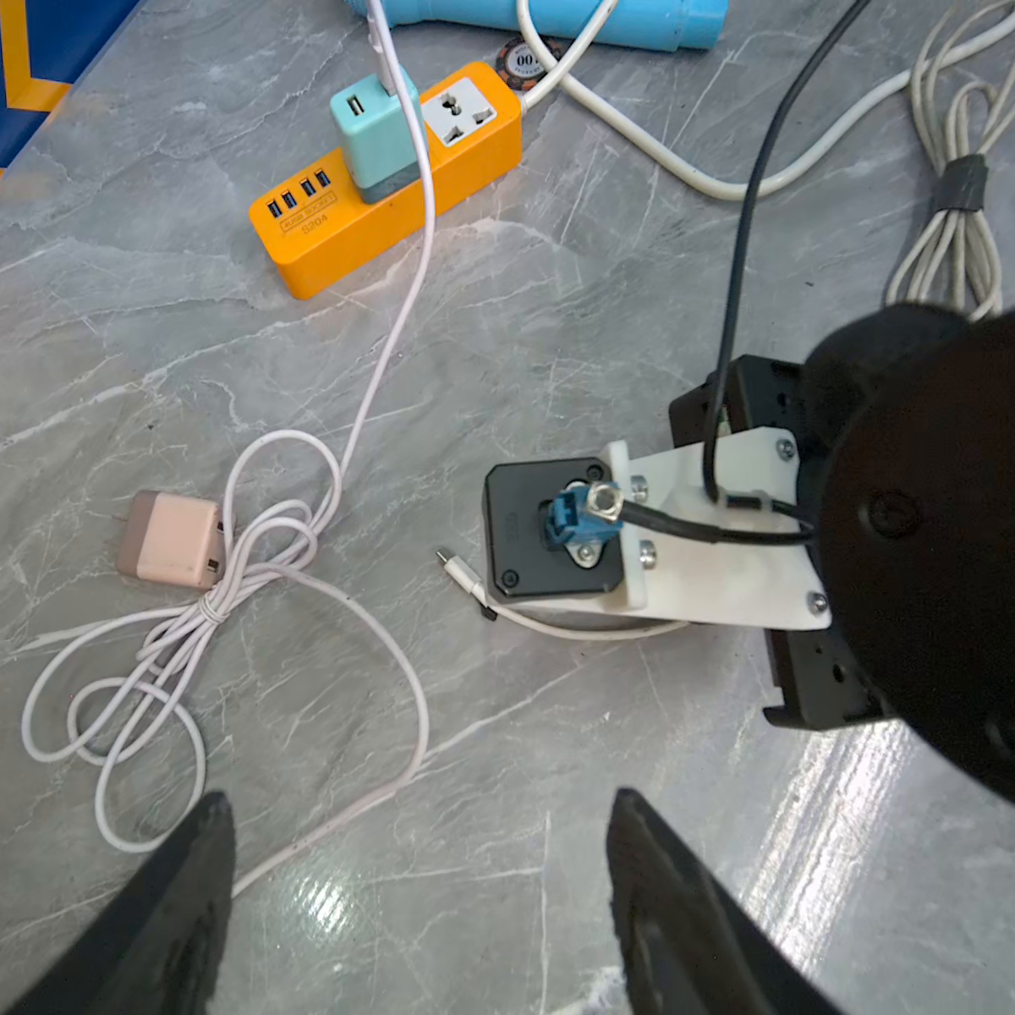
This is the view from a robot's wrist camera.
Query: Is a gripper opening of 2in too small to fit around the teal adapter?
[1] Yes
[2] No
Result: [2] No
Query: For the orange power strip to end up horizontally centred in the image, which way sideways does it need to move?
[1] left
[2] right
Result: [2] right
